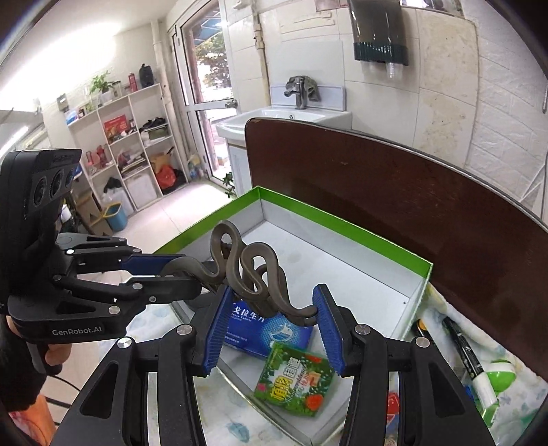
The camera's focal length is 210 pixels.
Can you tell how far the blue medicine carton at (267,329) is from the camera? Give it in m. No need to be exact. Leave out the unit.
0.20
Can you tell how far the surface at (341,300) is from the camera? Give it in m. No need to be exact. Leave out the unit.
0.23
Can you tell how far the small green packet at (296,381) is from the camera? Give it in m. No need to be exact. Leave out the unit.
0.15
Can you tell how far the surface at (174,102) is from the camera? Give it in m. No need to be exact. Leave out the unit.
1.63
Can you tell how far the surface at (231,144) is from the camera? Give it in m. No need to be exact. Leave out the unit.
0.81
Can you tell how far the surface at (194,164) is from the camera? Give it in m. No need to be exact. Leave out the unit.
2.08
